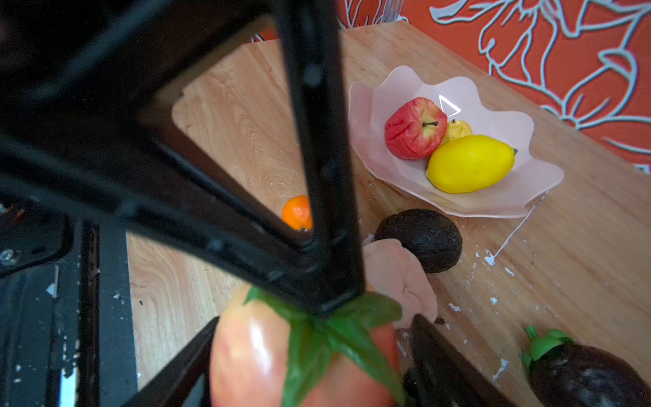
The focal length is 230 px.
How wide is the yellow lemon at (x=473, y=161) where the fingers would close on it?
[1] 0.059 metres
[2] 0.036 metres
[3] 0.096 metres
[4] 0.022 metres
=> [1]
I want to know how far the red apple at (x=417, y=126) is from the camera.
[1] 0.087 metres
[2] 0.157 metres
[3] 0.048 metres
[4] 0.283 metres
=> [4]
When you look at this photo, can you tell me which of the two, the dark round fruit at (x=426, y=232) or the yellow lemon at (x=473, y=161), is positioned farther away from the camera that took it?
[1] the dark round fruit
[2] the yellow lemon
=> [2]
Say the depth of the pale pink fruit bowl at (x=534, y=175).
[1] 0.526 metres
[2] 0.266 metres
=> [2]
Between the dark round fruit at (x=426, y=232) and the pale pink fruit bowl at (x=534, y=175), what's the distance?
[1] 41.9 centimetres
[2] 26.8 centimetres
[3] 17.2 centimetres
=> [3]
